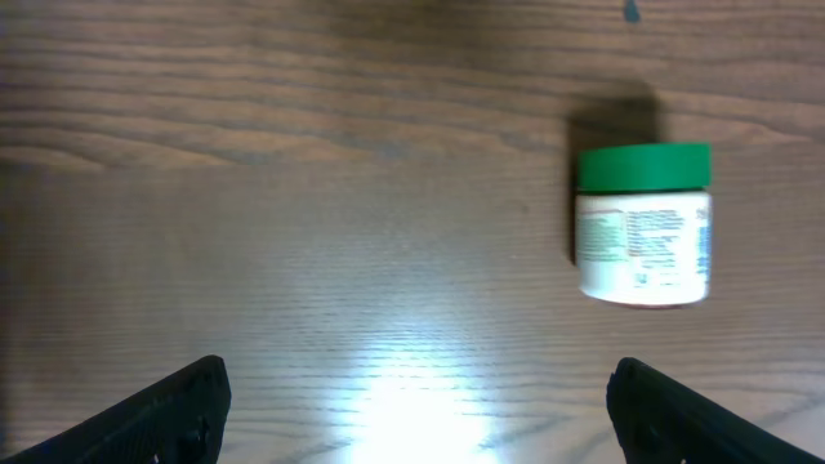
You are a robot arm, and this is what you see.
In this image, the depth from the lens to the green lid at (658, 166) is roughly 20 centimetres.
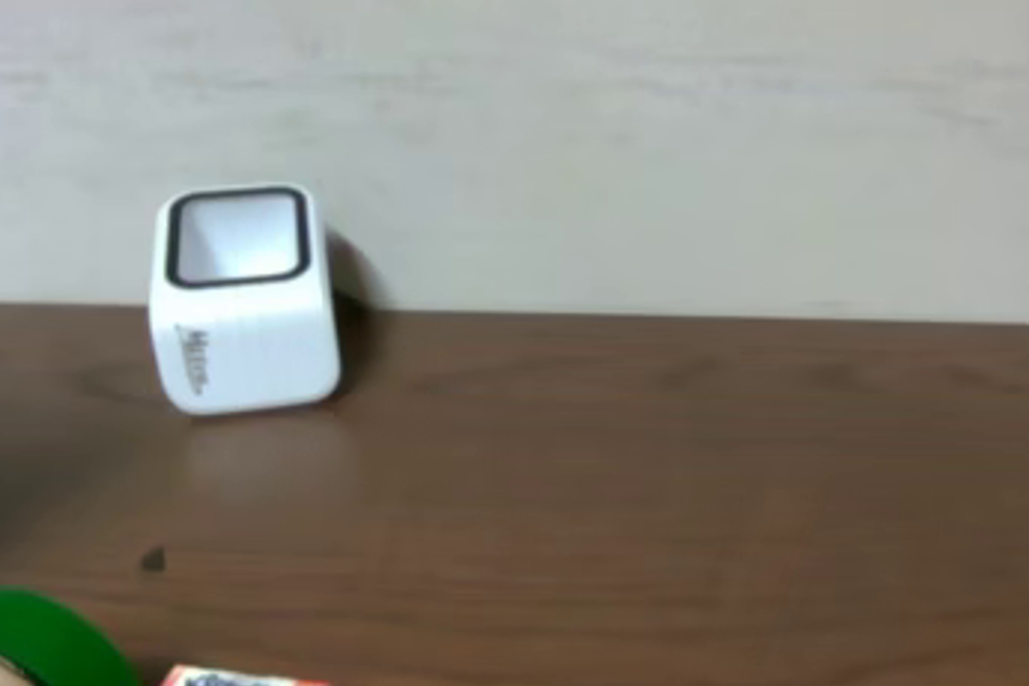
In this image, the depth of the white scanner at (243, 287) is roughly 48 centimetres.
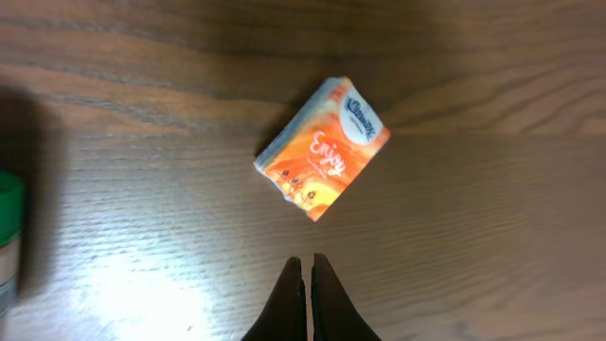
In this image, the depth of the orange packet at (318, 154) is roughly 18 centimetres.
